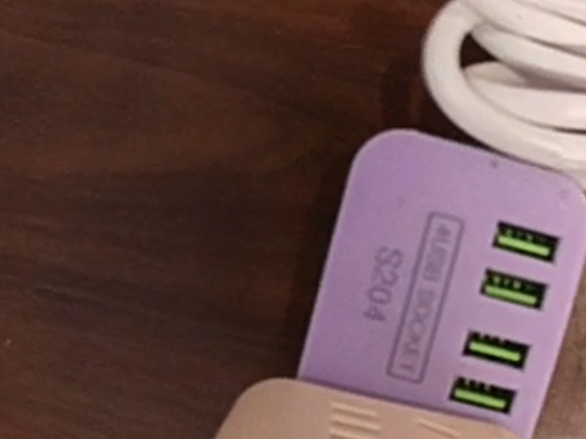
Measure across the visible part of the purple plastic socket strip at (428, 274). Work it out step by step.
Actual size: about 4.7 cm
Edges: (331, 247), (569, 314)
Size in the image = sqrt((569 - 331)^2 + (314 - 247)^2) = 247 px
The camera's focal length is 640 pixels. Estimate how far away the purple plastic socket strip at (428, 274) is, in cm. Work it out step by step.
Distance from the camera = focal length * actual size / size in the image = 640 * 4.7 / 247 = 12.2 cm
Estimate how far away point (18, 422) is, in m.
0.165
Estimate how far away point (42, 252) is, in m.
0.162
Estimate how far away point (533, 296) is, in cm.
11.9
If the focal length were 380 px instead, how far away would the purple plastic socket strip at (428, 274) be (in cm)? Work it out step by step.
Distance from the camera = focal length * actual size / size in the image = 380 * 4.7 / 247 = 7.2 cm
